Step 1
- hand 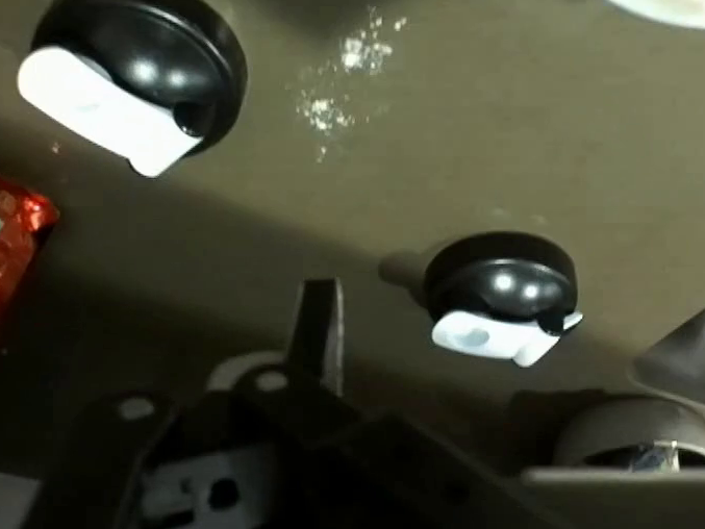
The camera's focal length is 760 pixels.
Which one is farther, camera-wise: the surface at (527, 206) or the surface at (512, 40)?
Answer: surface at (527, 206)
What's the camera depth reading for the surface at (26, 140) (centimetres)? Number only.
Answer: 41.7
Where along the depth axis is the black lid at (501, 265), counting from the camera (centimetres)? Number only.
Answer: 43.6
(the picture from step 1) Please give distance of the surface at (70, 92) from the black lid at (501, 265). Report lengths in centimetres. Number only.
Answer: 24.1
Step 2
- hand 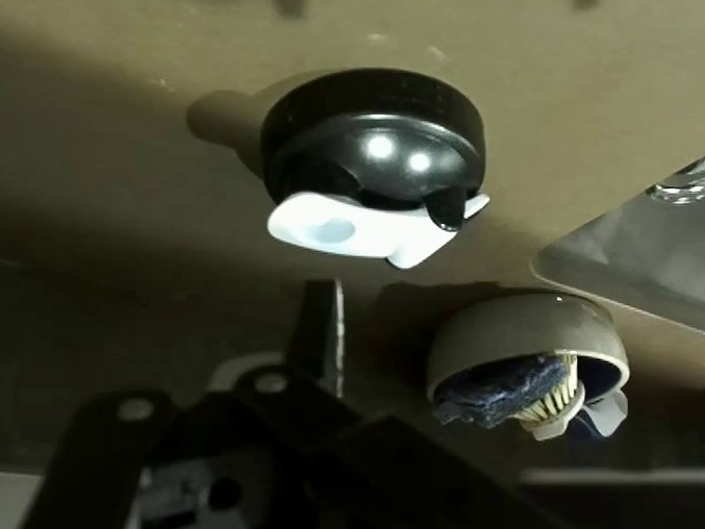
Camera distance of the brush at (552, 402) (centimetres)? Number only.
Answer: 47.3
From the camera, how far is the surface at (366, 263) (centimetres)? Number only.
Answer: 43.1
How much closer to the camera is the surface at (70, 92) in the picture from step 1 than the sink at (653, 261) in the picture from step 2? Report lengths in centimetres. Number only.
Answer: 22.0
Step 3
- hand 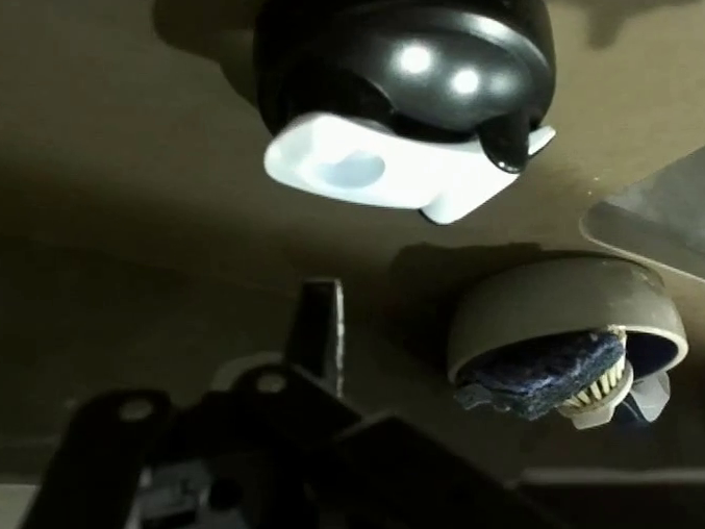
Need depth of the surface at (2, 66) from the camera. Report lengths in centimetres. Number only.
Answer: 24.8
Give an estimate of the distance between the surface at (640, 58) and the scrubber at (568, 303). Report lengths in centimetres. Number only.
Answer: 15.5
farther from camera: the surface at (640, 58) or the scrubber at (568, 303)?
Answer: scrubber at (568, 303)
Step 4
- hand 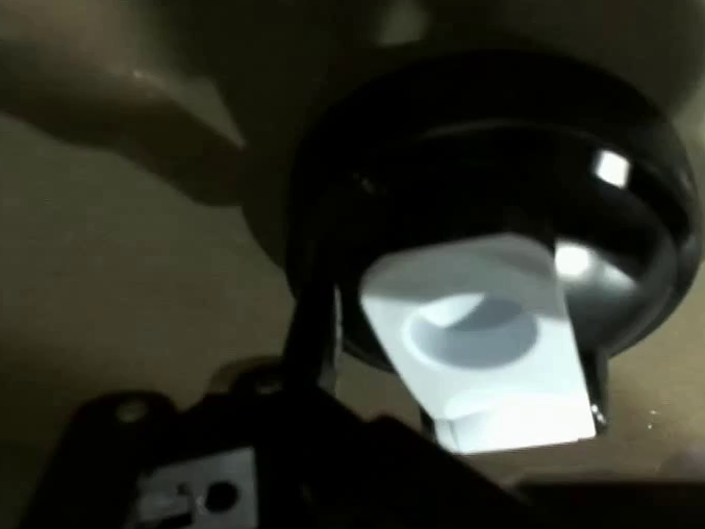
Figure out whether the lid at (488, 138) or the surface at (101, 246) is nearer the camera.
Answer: lid at (488, 138)
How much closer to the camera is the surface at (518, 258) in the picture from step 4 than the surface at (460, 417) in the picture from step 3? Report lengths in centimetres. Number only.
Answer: 33.2
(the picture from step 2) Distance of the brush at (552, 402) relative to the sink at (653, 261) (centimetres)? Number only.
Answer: 15.1
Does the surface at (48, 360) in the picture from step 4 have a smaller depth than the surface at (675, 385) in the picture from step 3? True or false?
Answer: True
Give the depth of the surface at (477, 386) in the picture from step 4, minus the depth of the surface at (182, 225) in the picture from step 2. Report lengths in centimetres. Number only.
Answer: -23.3
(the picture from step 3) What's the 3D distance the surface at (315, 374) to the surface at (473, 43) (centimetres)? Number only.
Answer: 11.5
